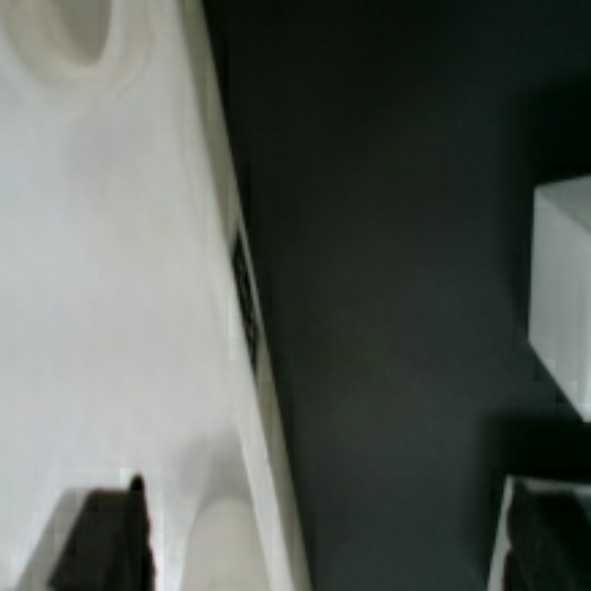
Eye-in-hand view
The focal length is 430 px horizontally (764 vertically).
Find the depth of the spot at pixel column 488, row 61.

The spot at pixel column 488, row 61 is at a depth of 0.127m.

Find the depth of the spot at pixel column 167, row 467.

The spot at pixel column 167, row 467 is at a depth of 0.151m.

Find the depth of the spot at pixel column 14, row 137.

The spot at pixel column 14, row 137 is at a depth of 0.125m.

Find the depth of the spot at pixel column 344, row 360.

The spot at pixel column 344, row 360 is at a depth of 0.146m.

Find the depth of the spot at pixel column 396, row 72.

The spot at pixel column 396, row 72 is at a depth of 0.127m.

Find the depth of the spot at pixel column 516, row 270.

The spot at pixel column 516, row 270 is at a depth of 0.140m.

